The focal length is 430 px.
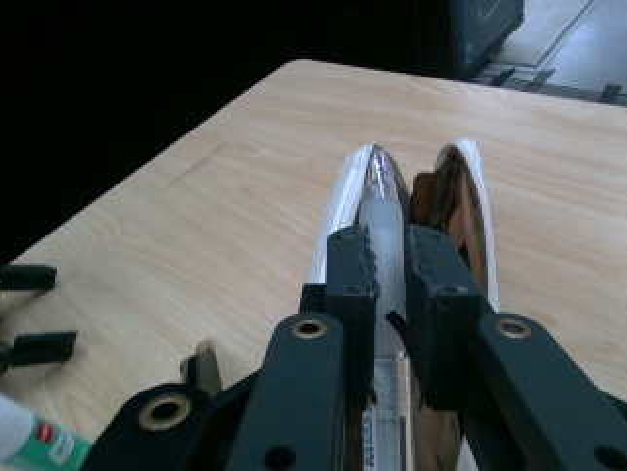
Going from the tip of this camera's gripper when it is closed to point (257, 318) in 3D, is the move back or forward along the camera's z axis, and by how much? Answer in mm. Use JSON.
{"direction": "forward", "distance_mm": 211}

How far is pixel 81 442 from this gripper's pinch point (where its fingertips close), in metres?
0.238

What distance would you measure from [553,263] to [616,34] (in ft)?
6.217

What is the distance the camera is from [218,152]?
1.668 ft

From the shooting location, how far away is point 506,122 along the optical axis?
15.72 inches

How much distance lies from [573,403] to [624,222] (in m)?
0.302

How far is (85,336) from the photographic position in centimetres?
36.3

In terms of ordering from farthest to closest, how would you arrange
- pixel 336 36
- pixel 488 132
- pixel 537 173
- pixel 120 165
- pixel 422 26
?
pixel 336 36
pixel 422 26
pixel 120 165
pixel 488 132
pixel 537 173

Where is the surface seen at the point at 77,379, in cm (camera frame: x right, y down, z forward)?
(-17.6, 10.8, 33.4)

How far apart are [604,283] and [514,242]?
2.53 inches

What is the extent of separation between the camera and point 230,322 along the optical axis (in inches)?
12.93

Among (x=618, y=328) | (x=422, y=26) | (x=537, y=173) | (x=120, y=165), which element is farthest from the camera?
(x=422, y=26)

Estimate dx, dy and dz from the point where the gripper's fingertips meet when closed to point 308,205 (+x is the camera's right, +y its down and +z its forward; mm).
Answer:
(-22, -35, 286)

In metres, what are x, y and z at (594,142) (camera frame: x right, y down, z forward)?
(0.244, -0.081, 0.348)

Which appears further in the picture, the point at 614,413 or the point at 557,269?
the point at 557,269

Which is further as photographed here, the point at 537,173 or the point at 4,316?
the point at 4,316

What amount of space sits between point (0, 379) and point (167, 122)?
92.8cm

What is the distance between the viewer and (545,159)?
1.149ft

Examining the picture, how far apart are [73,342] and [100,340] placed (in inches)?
0.73

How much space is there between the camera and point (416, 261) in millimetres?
88

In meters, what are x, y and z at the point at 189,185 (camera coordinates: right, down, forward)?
(-0.134, -0.054, 0.476)

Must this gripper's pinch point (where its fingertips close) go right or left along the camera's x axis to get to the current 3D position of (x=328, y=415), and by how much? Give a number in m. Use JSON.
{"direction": "left", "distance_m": 0.017}

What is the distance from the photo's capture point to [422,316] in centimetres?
8.0

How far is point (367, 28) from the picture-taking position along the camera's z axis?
139.7 cm

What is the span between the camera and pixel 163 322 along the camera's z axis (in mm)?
348

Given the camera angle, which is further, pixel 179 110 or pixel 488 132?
pixel 179 110

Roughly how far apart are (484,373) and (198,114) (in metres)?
1.273
